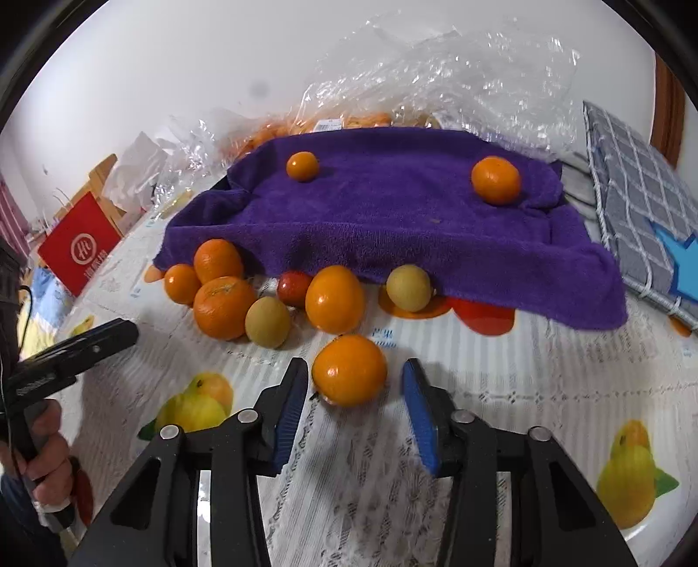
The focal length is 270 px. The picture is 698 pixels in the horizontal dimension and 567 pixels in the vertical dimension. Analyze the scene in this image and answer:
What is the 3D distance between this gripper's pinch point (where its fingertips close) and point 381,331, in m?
0.03

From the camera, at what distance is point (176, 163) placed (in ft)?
1.06

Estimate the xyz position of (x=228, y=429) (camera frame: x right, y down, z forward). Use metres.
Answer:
(-0.035, 0.037, 0.062)

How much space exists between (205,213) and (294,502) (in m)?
0.25

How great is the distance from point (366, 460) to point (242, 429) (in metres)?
0.06

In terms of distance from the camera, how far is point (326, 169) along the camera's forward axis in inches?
11.06

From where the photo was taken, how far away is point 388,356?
0.14 metres

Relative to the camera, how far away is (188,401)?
0.422ft

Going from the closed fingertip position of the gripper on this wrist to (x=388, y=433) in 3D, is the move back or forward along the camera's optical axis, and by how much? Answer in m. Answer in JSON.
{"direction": "back", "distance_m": 0.020}

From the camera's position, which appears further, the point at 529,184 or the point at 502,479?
the point at 529,184

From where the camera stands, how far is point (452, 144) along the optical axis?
0.814 ft

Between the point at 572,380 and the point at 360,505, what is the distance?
0.12m

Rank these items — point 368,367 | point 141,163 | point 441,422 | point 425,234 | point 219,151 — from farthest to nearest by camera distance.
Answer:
point 141,163, point 219,151, point 425,234, point 368,367, point 441,422

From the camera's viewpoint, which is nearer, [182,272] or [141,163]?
[182,272]

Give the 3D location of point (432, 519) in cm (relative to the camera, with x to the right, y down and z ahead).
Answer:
(3.2, 9.1, 7.8)

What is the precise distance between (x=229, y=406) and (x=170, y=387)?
0.05 metres

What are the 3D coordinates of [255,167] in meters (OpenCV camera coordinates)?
(-0.119, -0.156, 0.281)

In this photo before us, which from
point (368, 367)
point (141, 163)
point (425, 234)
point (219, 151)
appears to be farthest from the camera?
point (141, 163)

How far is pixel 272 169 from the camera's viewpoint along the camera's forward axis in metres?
0.30

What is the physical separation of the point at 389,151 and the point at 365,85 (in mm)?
168

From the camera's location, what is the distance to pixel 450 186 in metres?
0.22

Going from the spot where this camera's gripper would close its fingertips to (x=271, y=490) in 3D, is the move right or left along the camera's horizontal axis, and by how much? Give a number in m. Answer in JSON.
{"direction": "left", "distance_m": 0.039}

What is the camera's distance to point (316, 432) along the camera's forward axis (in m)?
0.11

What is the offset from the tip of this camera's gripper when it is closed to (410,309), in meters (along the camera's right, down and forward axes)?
(0.029, -0.030, 0.014)

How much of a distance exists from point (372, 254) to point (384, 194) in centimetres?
10.3

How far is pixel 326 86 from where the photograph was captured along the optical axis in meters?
0.34

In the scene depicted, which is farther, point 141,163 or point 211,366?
point 141,163
